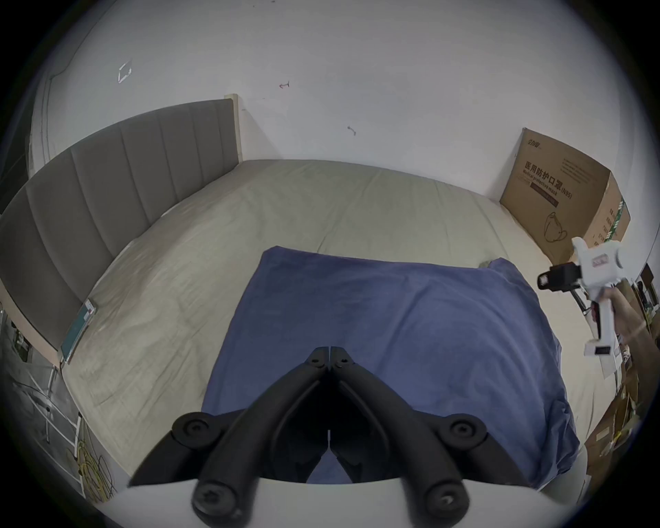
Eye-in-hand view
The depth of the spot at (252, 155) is 89cm.
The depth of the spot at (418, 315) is 26cm.
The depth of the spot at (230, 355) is 21cm.
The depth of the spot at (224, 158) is 73cm.
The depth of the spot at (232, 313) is 26cm.
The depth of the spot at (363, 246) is 39cm.
